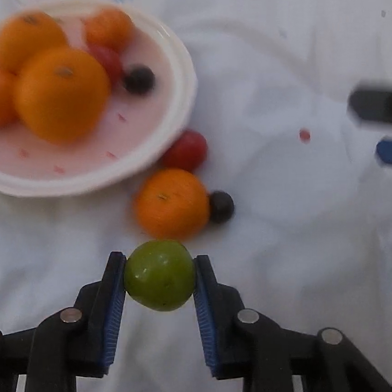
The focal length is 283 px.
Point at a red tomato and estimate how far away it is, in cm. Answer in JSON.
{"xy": [185, 149], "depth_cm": 18.0}
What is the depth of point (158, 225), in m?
0.165
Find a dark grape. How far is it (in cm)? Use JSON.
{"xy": [221, 206], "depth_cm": 17.4}
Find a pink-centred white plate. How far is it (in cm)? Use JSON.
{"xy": [156, 154], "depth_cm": 17.0}
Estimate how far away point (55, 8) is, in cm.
21.3
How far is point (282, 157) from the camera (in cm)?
19.8
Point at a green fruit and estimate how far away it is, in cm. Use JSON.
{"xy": [159, 281], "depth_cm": 10.6}
